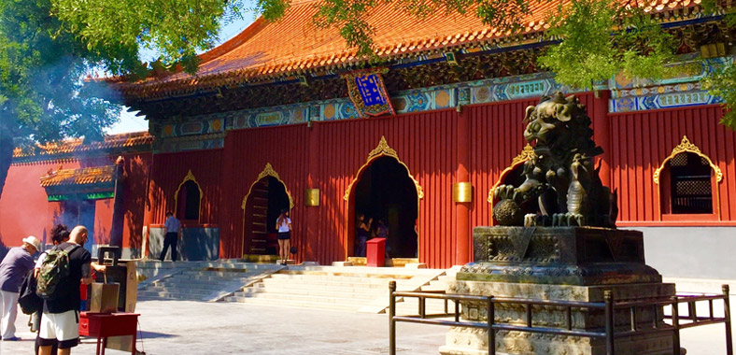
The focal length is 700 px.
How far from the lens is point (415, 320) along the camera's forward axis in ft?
16.5

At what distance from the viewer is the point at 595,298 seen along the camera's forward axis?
5102mm

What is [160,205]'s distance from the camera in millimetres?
17656

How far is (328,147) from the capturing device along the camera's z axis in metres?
15.3

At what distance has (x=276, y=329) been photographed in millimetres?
8367

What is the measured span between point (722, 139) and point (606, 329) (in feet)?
27.2

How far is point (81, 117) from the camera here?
14867mm

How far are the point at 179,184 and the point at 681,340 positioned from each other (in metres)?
12.8

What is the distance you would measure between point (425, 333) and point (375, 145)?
704 centimetres

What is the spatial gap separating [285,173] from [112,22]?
9.14 metres

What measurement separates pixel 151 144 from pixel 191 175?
1.88 meters

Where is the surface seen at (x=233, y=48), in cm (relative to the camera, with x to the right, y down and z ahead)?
(-362, -347, 1873)

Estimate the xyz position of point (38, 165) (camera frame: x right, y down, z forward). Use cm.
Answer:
(-994, -35, 2106)

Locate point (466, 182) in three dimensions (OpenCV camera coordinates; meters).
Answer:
(1.89, 0.10, 13.41)

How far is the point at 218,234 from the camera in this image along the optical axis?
16469 mm

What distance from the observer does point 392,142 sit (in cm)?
1448

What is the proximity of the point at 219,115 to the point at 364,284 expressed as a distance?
261 inches

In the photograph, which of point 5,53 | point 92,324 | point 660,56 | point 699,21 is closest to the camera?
point 92,324

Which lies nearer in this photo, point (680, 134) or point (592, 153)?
point (592, 153)

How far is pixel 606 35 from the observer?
7164 millimetres

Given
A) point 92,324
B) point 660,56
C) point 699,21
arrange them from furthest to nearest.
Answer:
point 699,21 > point 660,56 > point 92,324

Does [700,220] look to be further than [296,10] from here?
No

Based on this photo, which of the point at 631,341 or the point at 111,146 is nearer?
the point at 631,341
